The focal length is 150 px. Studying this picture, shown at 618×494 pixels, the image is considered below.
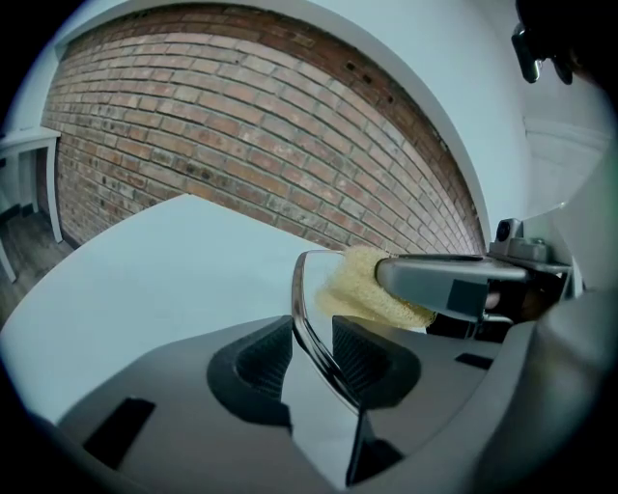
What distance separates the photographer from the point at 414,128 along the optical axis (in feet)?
1.431

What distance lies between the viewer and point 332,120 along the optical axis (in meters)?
0.394

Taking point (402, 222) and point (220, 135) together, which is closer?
point (220, 135)

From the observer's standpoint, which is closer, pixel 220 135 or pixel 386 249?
pixel 220 135

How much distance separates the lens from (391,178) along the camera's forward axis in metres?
0.528

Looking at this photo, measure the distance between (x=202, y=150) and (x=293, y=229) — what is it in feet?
1.381

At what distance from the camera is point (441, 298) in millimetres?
70

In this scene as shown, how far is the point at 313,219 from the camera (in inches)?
21.49

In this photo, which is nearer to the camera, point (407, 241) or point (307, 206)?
point (307, 206)

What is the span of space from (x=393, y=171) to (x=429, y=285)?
60.8 centimetres

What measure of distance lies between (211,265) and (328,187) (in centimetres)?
44.7

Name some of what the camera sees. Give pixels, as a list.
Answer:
- glass lid (306,323)

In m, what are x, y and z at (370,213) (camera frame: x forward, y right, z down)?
(0.582, 0.250, -0.135)

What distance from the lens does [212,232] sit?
0.246 meters

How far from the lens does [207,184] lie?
0.409 m

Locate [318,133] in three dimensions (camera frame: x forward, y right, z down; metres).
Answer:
(0.409, 0.023, -0.368)

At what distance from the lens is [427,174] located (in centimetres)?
54.3

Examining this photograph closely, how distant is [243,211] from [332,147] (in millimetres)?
379
